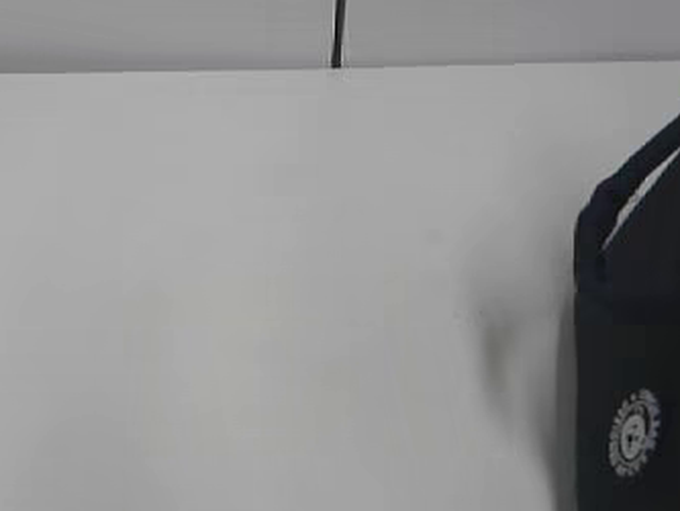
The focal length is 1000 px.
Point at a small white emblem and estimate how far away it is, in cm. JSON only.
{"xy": [636, 424], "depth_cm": 37.4}
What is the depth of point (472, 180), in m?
0.58
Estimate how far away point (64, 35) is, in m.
0.66
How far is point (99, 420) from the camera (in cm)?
46.5
